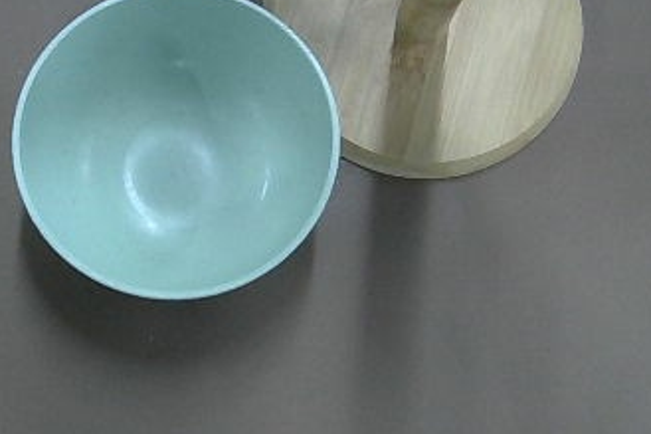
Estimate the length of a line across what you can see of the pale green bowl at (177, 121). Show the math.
Real span ~ 13.4 cm
Edges: (12, 142), (339, 142)
Span in pixels = 339 - 12 = 327 px
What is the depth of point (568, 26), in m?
0.432
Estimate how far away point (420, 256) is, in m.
0.422
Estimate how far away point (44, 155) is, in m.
0.391
